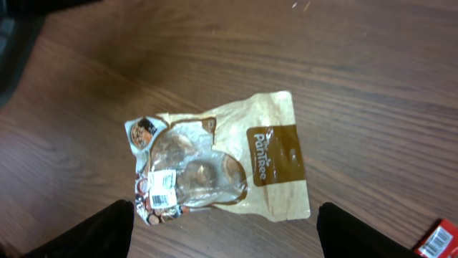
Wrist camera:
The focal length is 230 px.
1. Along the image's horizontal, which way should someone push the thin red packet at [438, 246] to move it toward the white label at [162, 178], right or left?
Left.
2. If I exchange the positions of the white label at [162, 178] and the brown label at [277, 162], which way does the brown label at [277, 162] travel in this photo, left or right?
Left.
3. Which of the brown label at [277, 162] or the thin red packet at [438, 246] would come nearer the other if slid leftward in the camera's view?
The thin red packet.
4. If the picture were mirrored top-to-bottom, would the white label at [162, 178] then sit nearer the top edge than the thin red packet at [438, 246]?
No.
